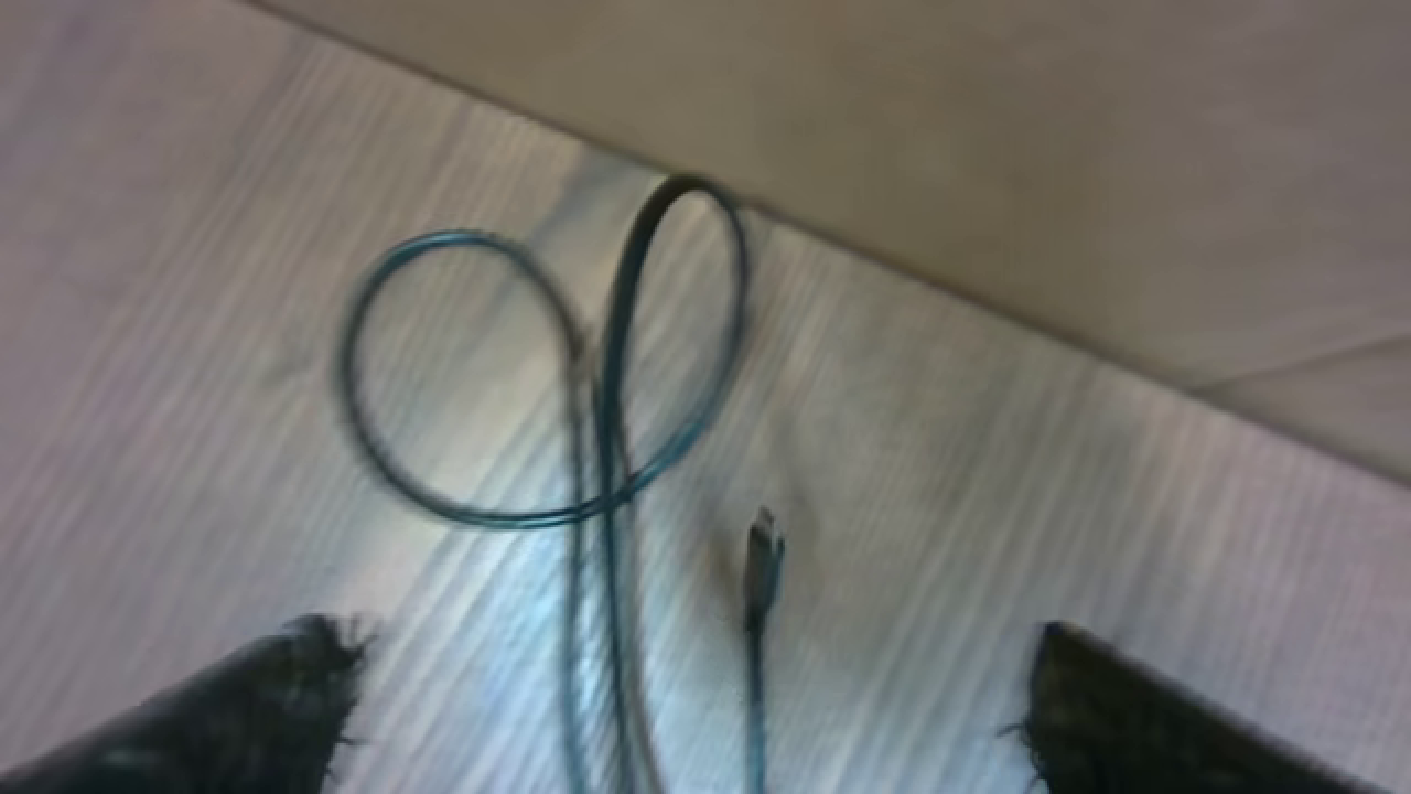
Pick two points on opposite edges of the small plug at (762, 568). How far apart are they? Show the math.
Physical size ~ 3.7 cm
Edge pixels: (756, 630), (769, 512)
Size in pixels = sqrt((769 - 756)**2 + (630 - 512)**2) = 119 px
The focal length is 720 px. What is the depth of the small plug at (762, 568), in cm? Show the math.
Depth = focal length * physical size / size in pixels = 720 * 3.7 / 119 = 22.4 cm
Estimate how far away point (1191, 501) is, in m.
0.218
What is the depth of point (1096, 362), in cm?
22.6
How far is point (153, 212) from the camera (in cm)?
25.6
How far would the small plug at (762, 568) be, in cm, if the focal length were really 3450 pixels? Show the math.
Depth = focal length * physical size / size in pixels = 3450 * 3.7 / 119 = 107.3 cm
